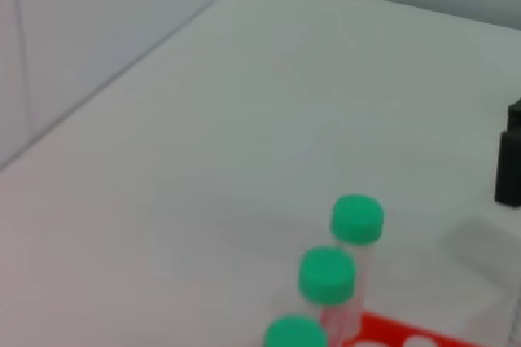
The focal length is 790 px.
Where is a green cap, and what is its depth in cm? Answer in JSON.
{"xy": [358, 218], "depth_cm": 30.5}
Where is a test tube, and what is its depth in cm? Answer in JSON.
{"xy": [325, 269], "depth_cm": 27.7}
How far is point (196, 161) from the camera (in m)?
0.517
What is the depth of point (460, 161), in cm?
56.1
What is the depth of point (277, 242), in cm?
46.0
